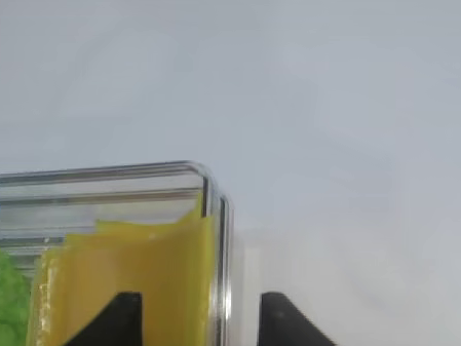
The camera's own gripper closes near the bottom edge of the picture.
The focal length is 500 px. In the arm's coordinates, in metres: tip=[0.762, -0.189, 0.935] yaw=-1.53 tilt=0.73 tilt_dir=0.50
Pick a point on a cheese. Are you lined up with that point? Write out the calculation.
Cheese: pixel (161, 304)
Going straight down, the gripper lands at: (284, 343)
Offset right in the picture ≈ -0.033 m
Offset up in the picture ≈ 0.011 m
Picture right, in the arm's axes = (cos(yaw), sin(yaw)) = (cos(-1.53), sin(-1.53)) = (0.041, -0.999)
Picture up, in the arm's axes = (-sin(yaw), cos(yaw)) = (0.999, 0.041)
Move = offset right × picture right + offset up × picture up = -0.033 × (0.041, -0.999) + 0.011 × (0.999, 0.041) = (0.010, 0.033) m
Target = tip + move = (0.762, -0.189) + (0.010, 0.033) = (0.772, -0.156) m
Length of the move = √(0.010² + 0.033²) = 0.034 m
Lined up (within 0.02 m)? 0.034 ≥ 0.02, so no
